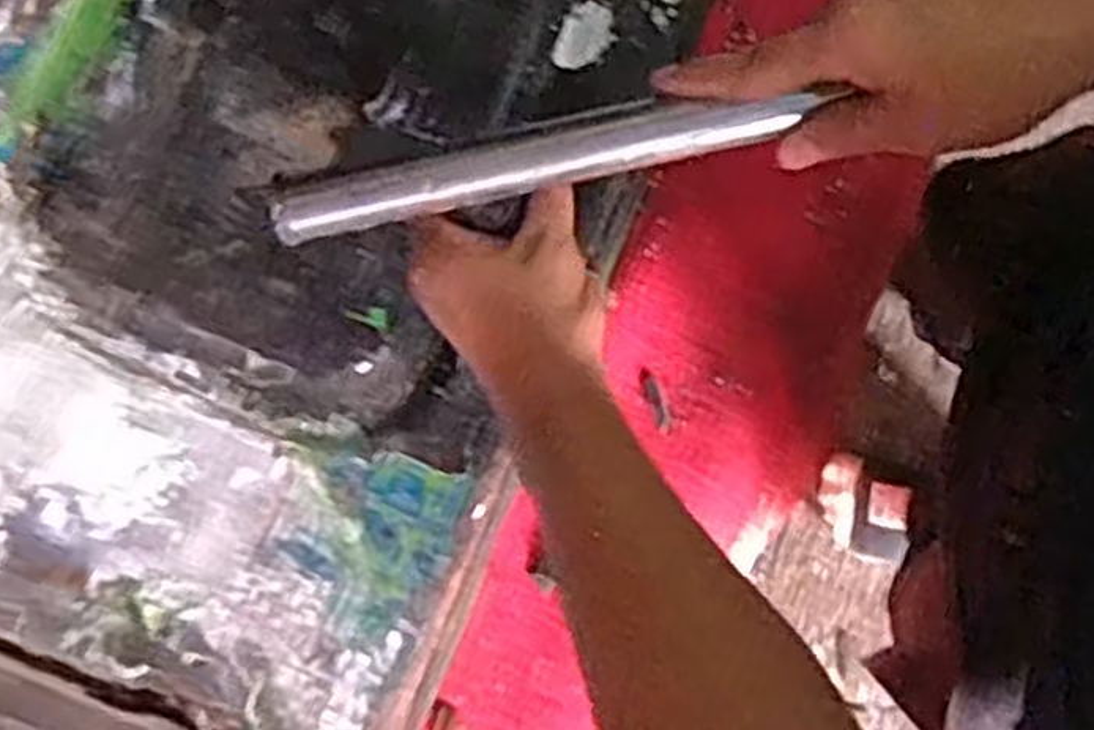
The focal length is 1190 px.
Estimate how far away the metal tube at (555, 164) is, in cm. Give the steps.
Edges: (268, 220), (842, 89)
Actual span ≈ 22.1 cm
Span in the image = √((842 − 268)² + (220 − 89)²) = 589 px
Depth = focal length × actual span / span in the image = 1190 × 22.1 / 589 = 44.7 cm
